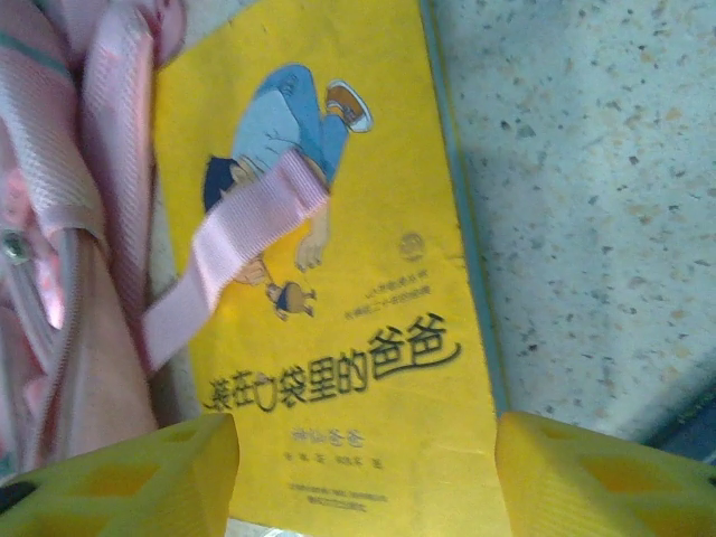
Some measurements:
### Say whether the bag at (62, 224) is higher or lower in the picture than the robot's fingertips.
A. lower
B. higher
B

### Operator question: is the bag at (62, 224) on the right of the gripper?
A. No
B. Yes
A

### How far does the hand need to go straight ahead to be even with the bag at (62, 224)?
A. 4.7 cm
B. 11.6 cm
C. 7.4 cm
B

